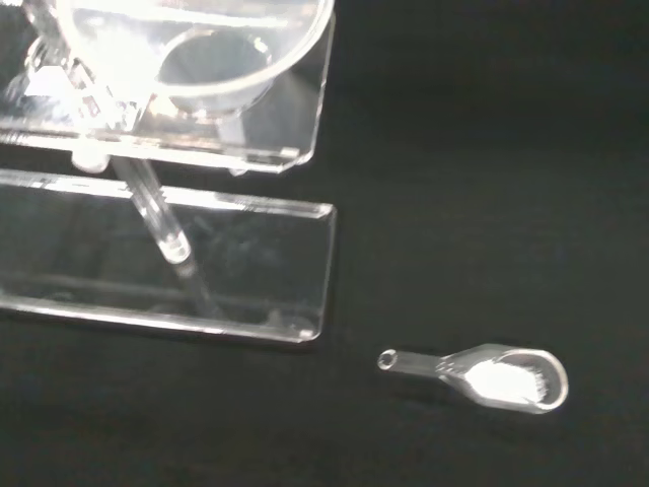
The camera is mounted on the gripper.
sensor-to-point at (167, 448) distance (mm)	358
foreground pick, the point at (35, 360) vs the point at (397, 53)	point at (35, 360)
the point at (167, 448) → the point at (250, 74) length (mm)	243
the point at (112, 284) camera distance (mm)	404
nearer of the point at (193, 444) and the point at (250, 74)	point at (250, 74)
the point at (503, 220) distance from viewpoint (mm)	425
